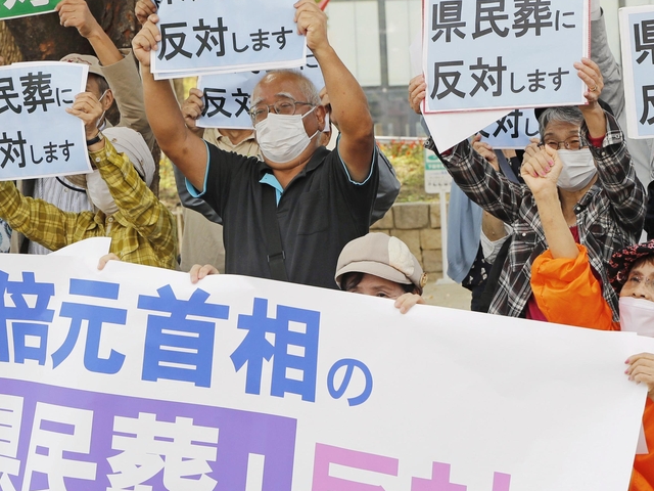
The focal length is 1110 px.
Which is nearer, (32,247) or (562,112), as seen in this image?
(562,112)

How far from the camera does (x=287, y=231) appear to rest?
3.83m

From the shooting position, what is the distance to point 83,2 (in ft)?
15.5

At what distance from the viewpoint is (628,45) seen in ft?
11.2

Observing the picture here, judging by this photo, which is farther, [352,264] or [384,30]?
[384,30]

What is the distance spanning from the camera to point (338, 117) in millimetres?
3663

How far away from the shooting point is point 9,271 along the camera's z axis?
3454 mm

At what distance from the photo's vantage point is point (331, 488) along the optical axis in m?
3.07

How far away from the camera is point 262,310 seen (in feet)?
10.5

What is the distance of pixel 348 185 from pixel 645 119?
3.32 ft

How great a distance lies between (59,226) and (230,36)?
1.12m

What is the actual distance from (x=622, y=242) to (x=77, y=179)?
215cm

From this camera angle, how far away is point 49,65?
4.07 metres

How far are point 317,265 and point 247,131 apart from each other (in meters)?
1.28

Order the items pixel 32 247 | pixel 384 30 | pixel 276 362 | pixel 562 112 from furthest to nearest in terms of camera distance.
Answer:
1. pixel 384 30
2. pixel 32 247
3. pixel 562 112
4. pixel 276 362

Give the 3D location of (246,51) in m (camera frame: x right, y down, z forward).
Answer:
(-0.27, -0.64, 3.70)

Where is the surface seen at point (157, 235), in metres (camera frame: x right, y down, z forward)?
(-0.63, -0.04, 4.15)

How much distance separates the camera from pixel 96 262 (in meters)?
3.36

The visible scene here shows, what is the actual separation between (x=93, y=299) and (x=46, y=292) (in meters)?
0.17

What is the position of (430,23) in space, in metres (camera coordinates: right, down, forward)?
(0.33, -0.71, 3.58)

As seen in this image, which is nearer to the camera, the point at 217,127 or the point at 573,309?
the point at 573,309

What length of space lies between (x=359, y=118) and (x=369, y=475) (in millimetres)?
1215

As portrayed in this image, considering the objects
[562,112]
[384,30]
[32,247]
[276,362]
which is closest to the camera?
[276,362]
